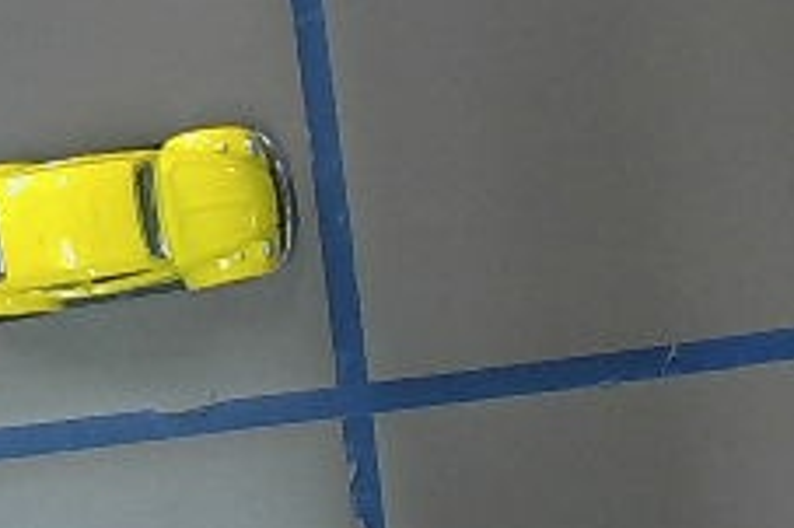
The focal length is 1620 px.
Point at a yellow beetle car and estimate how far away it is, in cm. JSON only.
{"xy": [187, 211], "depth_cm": 48.4}
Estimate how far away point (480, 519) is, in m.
0.517
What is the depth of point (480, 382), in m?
0.515
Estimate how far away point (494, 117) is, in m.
0.512
